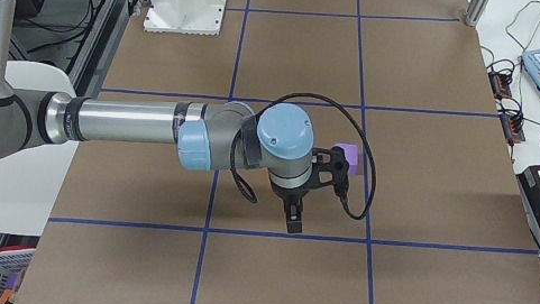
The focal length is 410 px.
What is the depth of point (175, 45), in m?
1.37
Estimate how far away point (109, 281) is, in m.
0.95
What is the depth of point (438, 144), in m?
1.16
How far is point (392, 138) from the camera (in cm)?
117.1
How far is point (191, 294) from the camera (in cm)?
93.5
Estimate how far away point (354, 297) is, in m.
0.93
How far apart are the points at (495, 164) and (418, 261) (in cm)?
36.5
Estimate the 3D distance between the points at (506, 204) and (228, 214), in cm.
70.8
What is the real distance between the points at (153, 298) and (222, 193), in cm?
28.8
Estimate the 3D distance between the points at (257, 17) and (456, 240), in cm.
93.8
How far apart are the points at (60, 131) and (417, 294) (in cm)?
81.2
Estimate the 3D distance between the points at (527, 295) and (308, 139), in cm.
72.9
